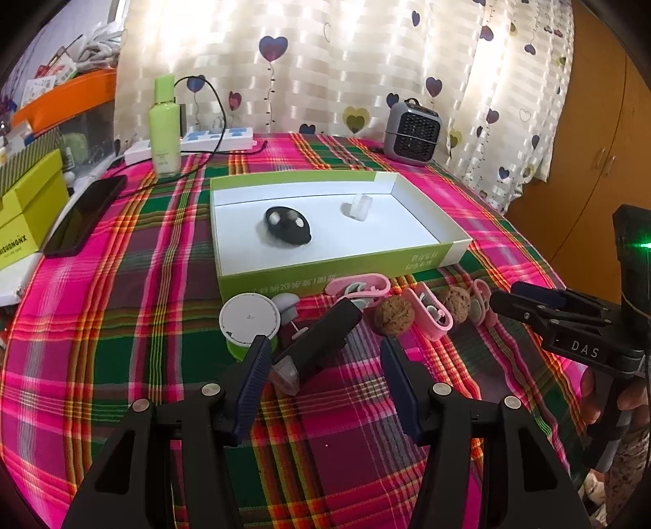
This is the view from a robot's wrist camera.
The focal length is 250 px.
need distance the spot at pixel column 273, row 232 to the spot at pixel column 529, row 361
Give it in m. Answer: 0.272 metres
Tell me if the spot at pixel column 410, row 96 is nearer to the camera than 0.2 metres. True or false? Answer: false
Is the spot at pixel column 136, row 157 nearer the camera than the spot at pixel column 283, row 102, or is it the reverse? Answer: the spot at pixel column 136, row 157
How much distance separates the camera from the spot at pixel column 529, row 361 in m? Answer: 0.171 metres
